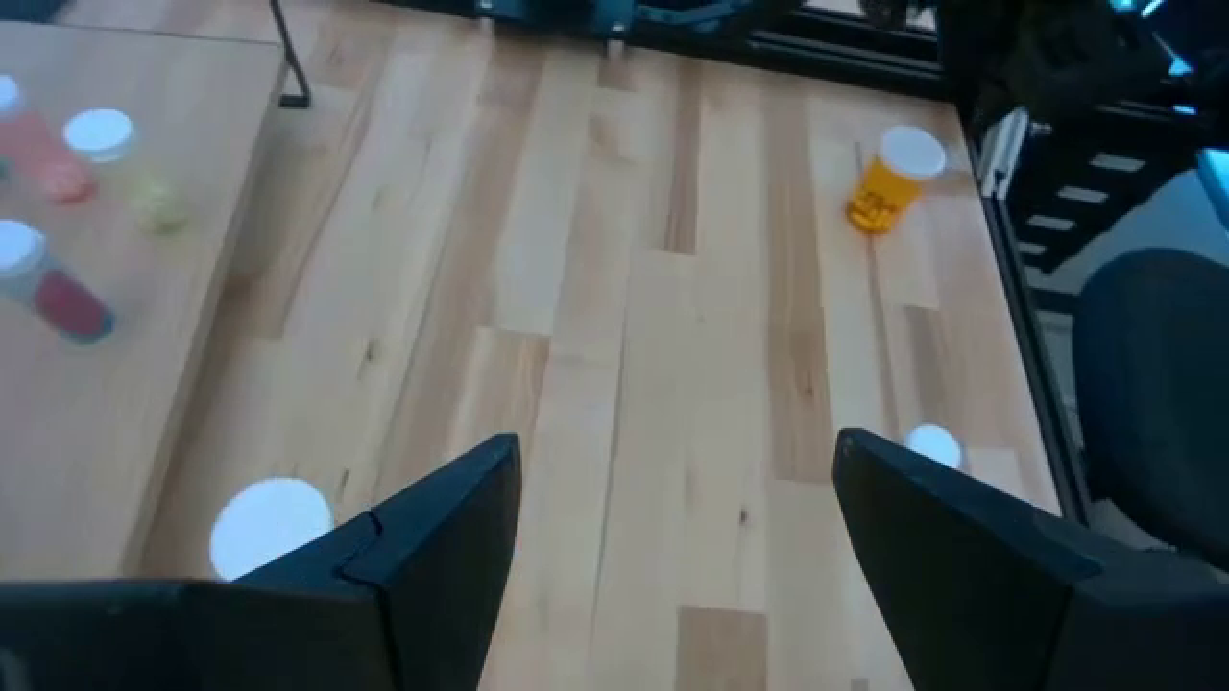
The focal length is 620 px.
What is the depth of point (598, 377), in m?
0.374
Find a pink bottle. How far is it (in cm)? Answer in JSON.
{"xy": [48, 166], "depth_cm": 31.6}
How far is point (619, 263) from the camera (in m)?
0.418
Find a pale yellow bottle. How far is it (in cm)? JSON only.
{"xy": [100, 133], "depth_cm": 28.0}
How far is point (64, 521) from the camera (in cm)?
25.9
